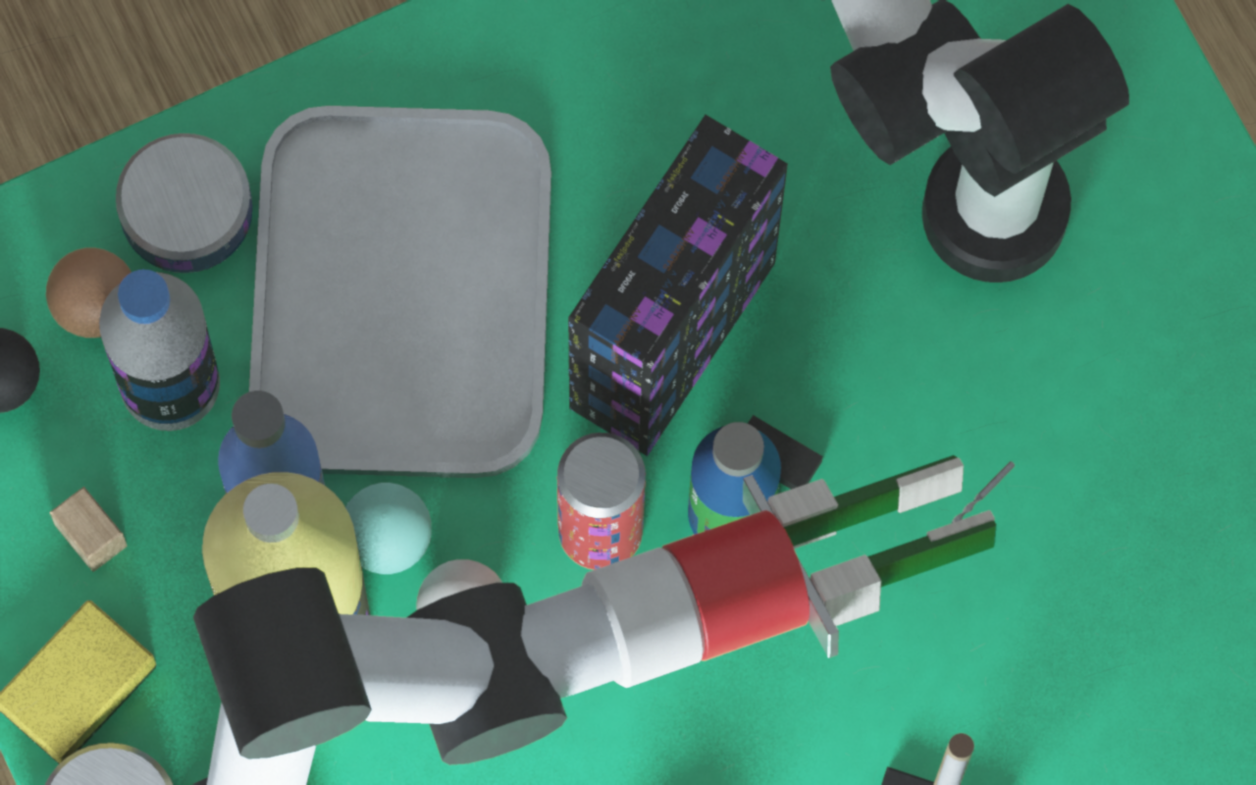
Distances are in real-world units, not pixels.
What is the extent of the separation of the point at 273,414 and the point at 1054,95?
489 mm

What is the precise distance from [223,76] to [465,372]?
92.2cm

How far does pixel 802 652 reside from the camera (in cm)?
281.5

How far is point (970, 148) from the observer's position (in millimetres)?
2711

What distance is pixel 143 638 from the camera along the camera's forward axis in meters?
2.81

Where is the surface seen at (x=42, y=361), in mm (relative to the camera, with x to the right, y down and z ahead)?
(-371, -20, 2865)

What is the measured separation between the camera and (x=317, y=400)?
9.371 ft

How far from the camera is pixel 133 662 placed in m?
2.78

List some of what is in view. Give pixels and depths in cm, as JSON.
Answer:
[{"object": "bottle", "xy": [160, 350], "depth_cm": 272.0}]

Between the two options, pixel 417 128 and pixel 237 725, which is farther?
pixel 417 128

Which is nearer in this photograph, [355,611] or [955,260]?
[355,611]

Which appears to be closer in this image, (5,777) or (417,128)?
(417,128)

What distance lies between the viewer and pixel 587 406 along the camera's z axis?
282.9cm

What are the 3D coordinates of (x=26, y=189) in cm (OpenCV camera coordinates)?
(-38.6, -13.0, 289.9)

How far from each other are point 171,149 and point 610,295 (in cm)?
35.2

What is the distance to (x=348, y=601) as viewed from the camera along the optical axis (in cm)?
262.6

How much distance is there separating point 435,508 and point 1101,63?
1.715 feet

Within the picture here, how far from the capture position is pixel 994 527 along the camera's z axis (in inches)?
96.86
